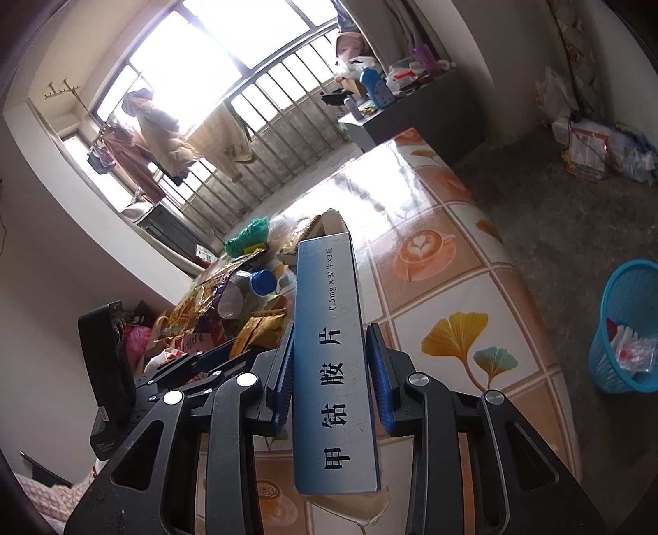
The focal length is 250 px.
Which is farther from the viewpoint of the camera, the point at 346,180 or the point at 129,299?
the point at 129,299

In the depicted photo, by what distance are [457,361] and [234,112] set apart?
93.73 inches

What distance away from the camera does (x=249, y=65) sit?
5.327ft

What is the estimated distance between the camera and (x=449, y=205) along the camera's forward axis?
0.816 ft

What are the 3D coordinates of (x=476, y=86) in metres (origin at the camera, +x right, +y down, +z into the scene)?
(0.637, -0.852, 0.797)

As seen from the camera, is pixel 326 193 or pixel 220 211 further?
pixel 220 211

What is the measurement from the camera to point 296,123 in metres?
1.972

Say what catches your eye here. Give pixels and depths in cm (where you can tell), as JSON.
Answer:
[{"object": "blue trash basket", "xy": [627, 329]}, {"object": "blue Mecobalamin tablet box", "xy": [331, 354], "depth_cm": 9.8}]

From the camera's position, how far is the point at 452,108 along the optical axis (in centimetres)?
85.5

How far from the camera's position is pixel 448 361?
0.516ft

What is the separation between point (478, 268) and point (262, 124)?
2.321 m

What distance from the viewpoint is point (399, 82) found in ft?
2.760

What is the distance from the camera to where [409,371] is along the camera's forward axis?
0.086 metres

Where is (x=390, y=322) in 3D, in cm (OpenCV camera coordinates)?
(4.5, 4.3, 20.8)

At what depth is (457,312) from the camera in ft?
0.574

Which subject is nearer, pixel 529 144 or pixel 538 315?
pixel 538 315

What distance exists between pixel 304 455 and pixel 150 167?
8.382 ft

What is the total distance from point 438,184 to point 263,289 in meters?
0.249
